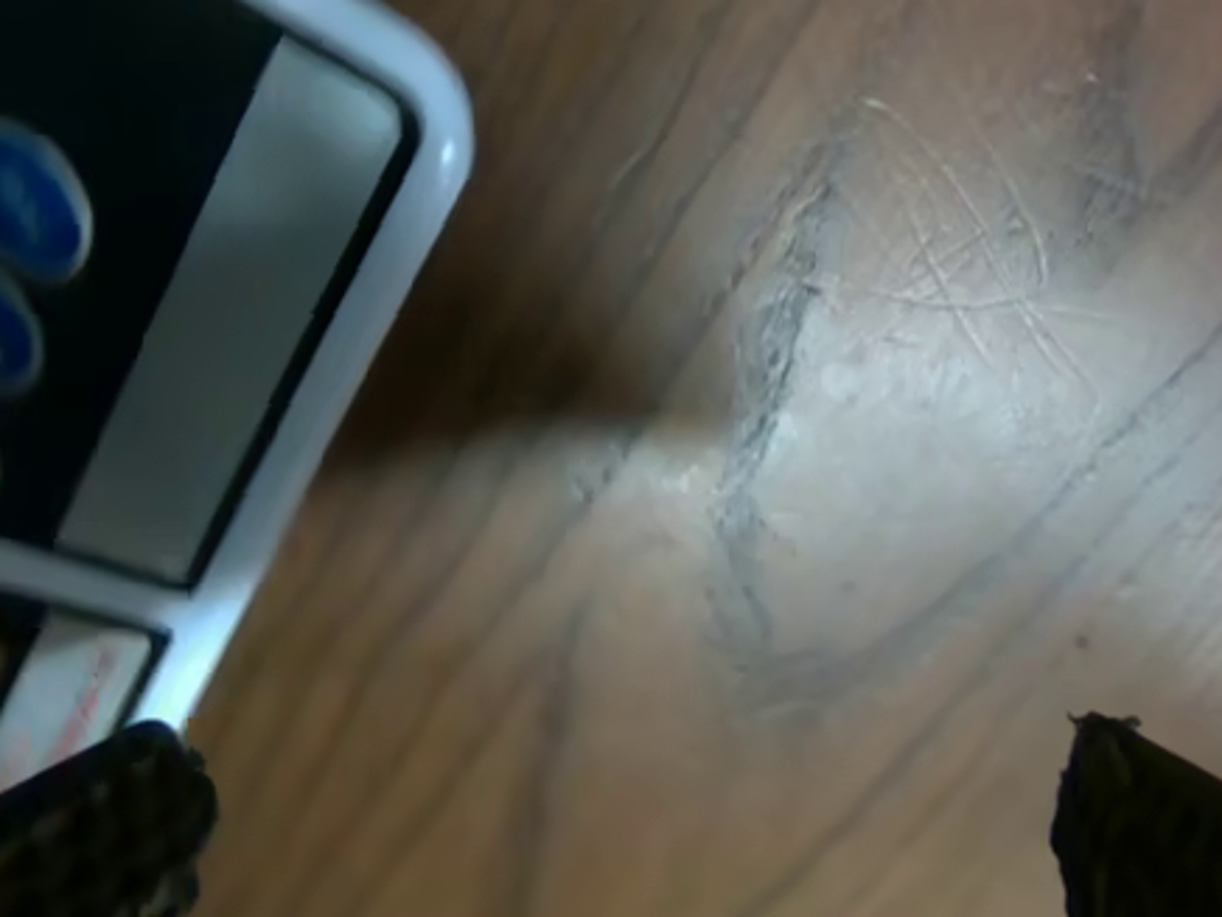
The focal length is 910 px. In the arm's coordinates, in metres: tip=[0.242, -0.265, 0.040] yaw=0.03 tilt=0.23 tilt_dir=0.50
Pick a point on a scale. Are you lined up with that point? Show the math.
Scale: pixel (105, 161)
Where the gripper would land: (570, 569)
Offset right in the image ≈ -0.049 m
Offset up in the image ≈ 0.062 m
Image right, in the arm's axes = (cos(yaw), sin(yaw)) = (cos(0.03), sin(0.03)) = (1.000, 0.030)
Image up, in the arm's axes = (-sin(yaw), cos(yaw)) = (-0.030, 1.000)
Move = offset right * image right + offset up * image up = -0.049 * (1.000, 0.030) + 0.062 * (-0.030, 1.000) = (-0.051, 0.061) m
Goal = tip + move = (0.242, -0.265) + (-0.051, 0.061) = (0.191, -0.204) m
Distance to move = sqrt((-0.051)^2 + 0.061^2) = 0.080 m
Lined up (within 0.02 m)? 0.080 >= 0.02, so no
